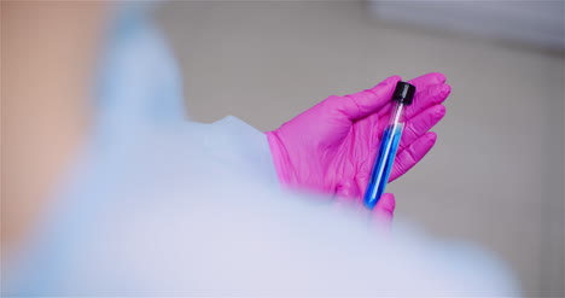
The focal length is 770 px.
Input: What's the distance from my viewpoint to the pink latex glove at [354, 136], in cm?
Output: That's 74.6 centimeters.
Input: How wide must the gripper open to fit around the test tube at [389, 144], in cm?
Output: My estimate is 1.6 centimeters.
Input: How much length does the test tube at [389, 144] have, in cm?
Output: Best guess, 11.6 centimeters.
